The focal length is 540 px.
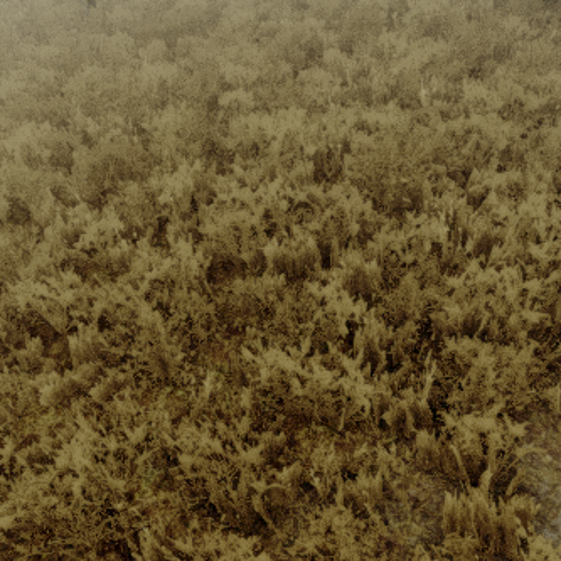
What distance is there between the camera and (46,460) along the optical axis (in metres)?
3.80

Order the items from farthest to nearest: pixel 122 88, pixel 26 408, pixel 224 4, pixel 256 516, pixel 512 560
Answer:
1. pixel 224 4
2. pixel 122 88
3. pixel 26 408
4. pixel 256 516
5. pixel 512 560

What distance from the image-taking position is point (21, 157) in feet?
19.3

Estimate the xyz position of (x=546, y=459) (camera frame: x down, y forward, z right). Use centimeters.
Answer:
(108, 364, 163)

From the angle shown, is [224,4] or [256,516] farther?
[224,4]

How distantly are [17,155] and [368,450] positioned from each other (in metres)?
4.81

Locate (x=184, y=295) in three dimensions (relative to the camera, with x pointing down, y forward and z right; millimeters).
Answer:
(98, 4135, -754)

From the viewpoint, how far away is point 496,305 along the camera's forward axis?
4.12m

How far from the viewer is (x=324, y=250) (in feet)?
16.6

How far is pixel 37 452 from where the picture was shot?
12.3ft

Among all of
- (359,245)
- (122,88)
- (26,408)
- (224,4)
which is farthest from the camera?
(224,4)

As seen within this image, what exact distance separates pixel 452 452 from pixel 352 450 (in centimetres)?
63

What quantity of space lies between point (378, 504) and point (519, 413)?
121 centimetres

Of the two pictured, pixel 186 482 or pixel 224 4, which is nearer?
pixel 186 482

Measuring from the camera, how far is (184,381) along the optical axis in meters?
3.96

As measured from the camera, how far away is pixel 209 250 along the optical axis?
505 cm

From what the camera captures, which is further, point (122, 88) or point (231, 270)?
point (122, 88)

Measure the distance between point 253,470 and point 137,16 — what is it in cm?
883

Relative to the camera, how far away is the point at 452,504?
316 cm

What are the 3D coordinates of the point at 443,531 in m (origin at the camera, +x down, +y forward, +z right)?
(1.34, 3.18, 0.87)

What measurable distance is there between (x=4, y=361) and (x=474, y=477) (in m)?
3.56

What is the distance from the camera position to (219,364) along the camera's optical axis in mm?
4331

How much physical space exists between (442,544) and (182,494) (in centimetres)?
153
